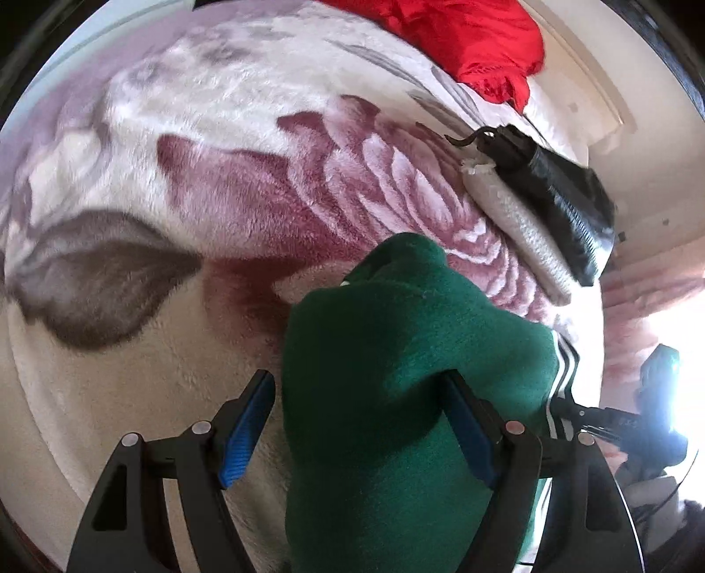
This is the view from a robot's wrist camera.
From where the picture was taken, the plush floral blanket at x=198, y=211 is about 16.9 centimeters away.
From where the picture was taken, the spot at pixel x=203, y=363 is about 14.9 centimeters away.
From where the picture was taken, the spot at pixel x=323, y=150 is about 23.1 centimeters away.
From where the picture was taken, the spot at pixel x=269, y=452 is about 15.1 centimeters away.
From where the picture was taken, the spot at pixel x=332, y=380 is about 10.3 centimeters away.
